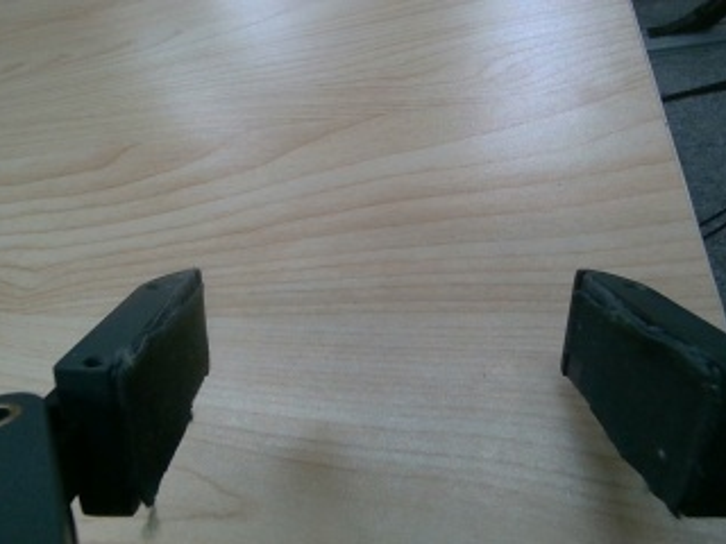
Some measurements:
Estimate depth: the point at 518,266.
approximately 13.0 cm

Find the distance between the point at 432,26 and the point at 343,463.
approximately 17.9 cm

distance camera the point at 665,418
approximately 6.8 cm

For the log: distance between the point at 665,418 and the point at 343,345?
approximately 7.7 cm

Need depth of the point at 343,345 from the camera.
approximately 12.9 cm

